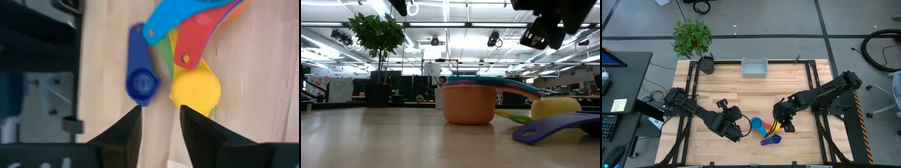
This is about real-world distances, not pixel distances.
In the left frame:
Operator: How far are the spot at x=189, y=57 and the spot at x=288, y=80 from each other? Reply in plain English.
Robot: Roughly 120 mm in a straight line.
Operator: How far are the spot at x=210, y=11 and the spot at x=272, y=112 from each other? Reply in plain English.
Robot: Roughly 144 mm in a straight line.
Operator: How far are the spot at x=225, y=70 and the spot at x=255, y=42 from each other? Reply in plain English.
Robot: Roughly 48 mm in a straight line.
